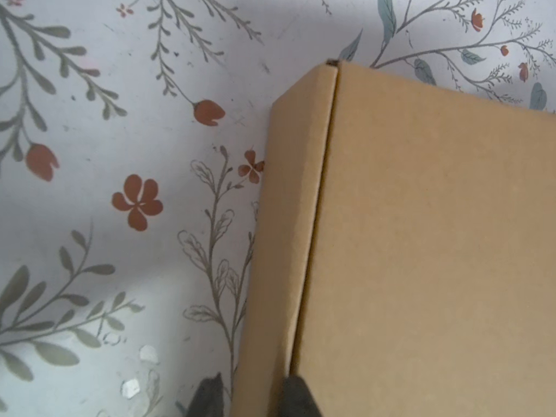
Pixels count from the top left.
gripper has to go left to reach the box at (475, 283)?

No

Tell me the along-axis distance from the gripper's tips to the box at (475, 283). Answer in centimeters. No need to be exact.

That'd be 3 centimeters.

